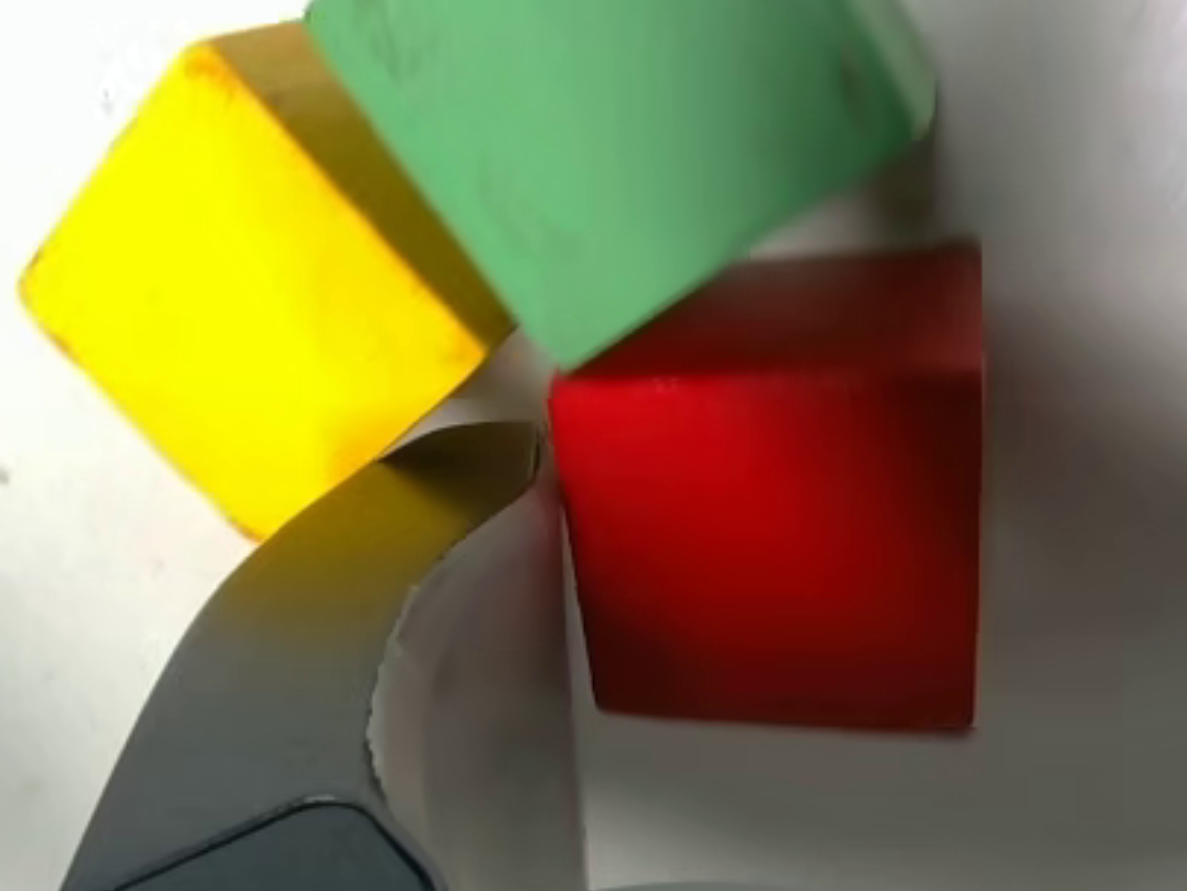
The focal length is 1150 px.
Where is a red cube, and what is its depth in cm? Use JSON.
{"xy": [772, 458], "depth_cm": 11.0}
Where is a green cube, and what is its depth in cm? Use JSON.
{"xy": [628, 48], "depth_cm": 9.5}
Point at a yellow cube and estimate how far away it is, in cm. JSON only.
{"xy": [250, 276], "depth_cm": 11.5}
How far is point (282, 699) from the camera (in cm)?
8.3
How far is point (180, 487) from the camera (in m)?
0.186
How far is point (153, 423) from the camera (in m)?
0.128
